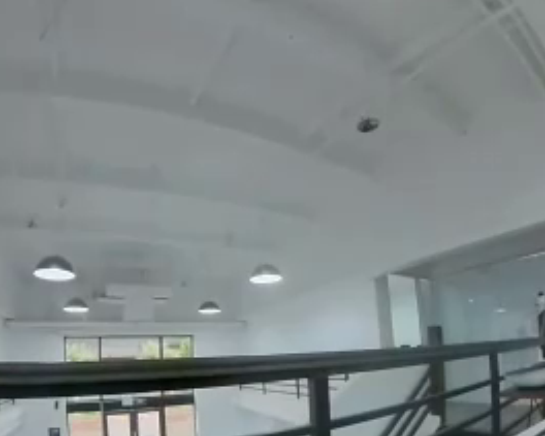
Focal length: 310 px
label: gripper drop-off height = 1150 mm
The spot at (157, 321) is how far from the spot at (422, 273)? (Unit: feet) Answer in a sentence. Measured in 3D, the distance from the spot at (422, 273) to the spot at (157, 321) is 18 feet.
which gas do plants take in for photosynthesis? Carbon dioxide
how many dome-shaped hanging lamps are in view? Four
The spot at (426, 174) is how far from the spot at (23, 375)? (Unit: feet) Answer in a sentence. The spot at (426, 174) lies at a distance from the spot at (23, 375) of about 16 feet.
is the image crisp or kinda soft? Soft and low-detail
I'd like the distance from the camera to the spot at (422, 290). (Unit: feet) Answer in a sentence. The camera sees the spot at (422, 290) at a depth of 19 feet.
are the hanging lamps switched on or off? The hanging lamps are switched on.
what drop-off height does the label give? The label gives a drop-off height of 1150 mm.
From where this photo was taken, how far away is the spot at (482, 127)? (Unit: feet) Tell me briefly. The spot at (482, 127) sits 12 feet from the camera.
